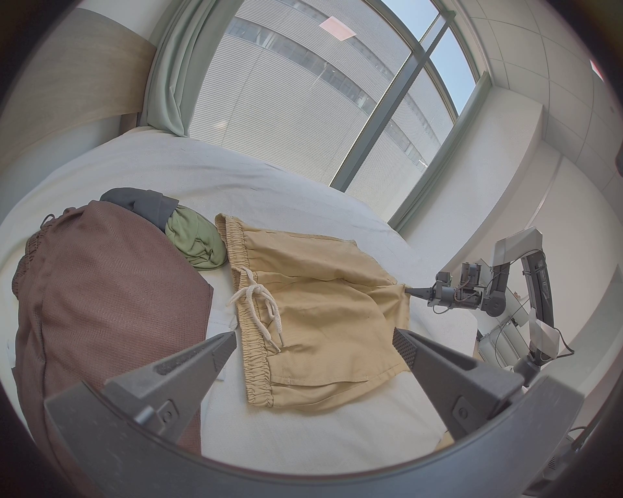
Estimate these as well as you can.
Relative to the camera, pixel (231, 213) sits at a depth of 389 millimeters.
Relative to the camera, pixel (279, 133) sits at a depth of 1037 millimeters.
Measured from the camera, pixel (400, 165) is 1540 millimeters away.
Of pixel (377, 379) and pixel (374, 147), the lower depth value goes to pixel (377, 379).
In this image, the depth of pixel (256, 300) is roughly 226 millimeters.
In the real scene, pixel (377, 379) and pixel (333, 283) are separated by 197 millimeters, point to point.
